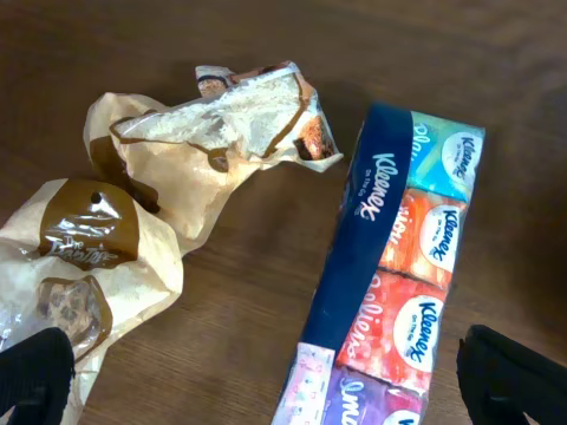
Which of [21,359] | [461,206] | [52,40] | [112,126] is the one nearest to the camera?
[21,359]

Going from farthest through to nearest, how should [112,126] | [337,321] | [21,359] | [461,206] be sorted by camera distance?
[112,126] → [461,206] → [337,321] → [21,359]

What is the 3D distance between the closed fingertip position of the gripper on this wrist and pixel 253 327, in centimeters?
16.3

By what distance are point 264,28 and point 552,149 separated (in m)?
0.26

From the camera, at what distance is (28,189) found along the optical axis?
0.941 ft

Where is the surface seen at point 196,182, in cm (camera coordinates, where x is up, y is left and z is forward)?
(2.1, 6.0, 26.3)

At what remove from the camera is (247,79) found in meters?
0.23

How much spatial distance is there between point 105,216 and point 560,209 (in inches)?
12.47

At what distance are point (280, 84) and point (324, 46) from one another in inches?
5.09

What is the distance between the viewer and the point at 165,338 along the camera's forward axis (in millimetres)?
249

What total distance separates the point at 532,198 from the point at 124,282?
28.9 cm

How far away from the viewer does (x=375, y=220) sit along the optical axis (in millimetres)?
211

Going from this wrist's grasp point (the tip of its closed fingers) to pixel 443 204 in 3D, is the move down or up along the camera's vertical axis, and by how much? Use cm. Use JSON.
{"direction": "up", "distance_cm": 3.8}

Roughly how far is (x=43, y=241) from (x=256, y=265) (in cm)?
13.8

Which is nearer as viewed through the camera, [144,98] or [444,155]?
[444,155]

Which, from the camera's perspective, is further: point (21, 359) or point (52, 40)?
point (52, 40)

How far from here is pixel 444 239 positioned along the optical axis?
0.21 meters

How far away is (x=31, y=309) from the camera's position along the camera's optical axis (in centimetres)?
20.7

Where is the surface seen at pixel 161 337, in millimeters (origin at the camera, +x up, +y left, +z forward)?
(-82, 80, 250)

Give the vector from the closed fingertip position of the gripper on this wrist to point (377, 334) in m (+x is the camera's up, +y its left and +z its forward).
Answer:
(-0.027, -0.049, 0.097)

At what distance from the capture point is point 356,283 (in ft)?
0.66

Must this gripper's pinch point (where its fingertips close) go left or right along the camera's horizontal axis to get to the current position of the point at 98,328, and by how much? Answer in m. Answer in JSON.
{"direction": "left", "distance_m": 0.100}

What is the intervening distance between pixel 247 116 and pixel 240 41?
138mm

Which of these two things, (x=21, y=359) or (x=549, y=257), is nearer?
(x=21, y=359)

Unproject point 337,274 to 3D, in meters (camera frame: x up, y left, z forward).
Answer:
(-0.033, -0.029, 0.206)

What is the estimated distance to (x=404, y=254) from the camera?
20.6cm

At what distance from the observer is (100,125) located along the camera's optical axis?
264 mm
